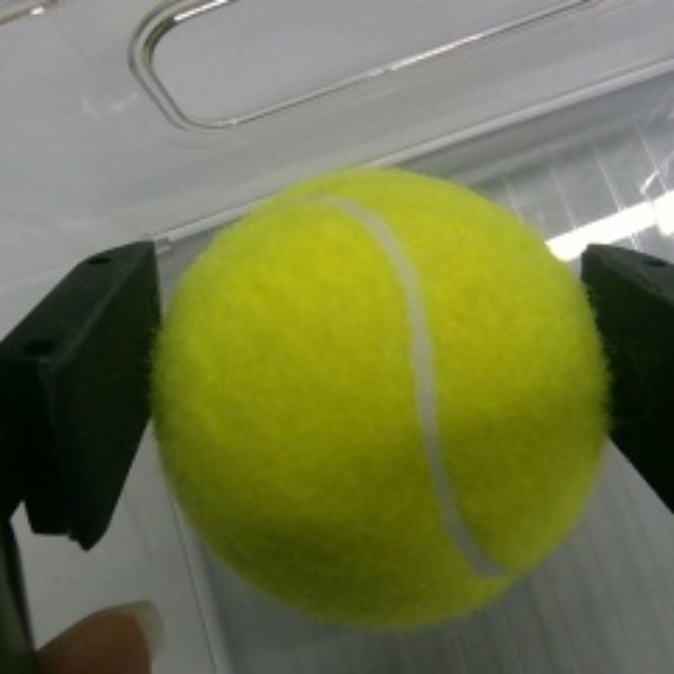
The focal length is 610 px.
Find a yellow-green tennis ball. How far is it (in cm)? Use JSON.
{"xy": [380, 366], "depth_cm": 7.9}
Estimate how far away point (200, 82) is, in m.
0.15
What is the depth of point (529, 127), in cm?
13.6
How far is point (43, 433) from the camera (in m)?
0.07
